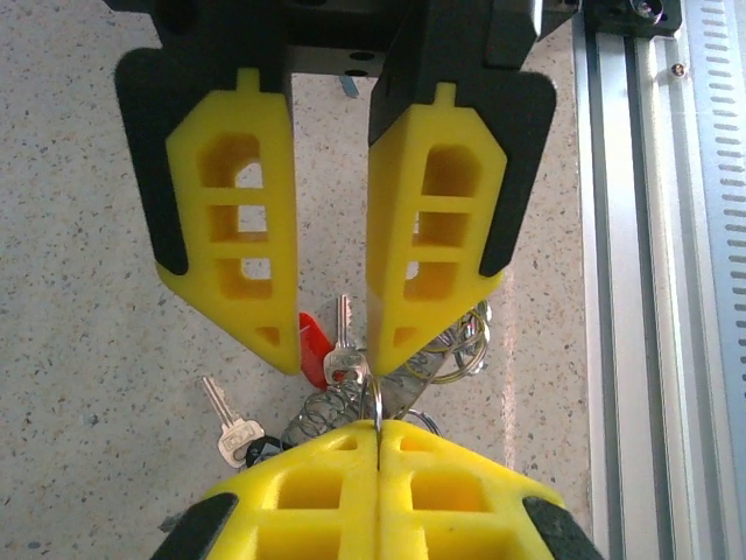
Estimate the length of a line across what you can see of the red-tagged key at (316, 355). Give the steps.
Physical size ~ 3.6 cm
Edges: (316, 322), (316, 386)
Apparent size = 386 - 322 = 64 px
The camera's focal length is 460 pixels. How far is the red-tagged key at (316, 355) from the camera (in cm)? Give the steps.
Distance from the camera = focal length * physical size / apparent size = 460 * 3.6 / 64 = 25.9 cm
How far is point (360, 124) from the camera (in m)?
0.30
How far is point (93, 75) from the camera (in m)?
0.29
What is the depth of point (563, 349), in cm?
27.6
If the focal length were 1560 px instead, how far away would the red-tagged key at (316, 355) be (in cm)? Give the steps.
Distance from the camera = focal length * physical size / apparent size = 1560 * 3.6 / 64 = 87.8 cm
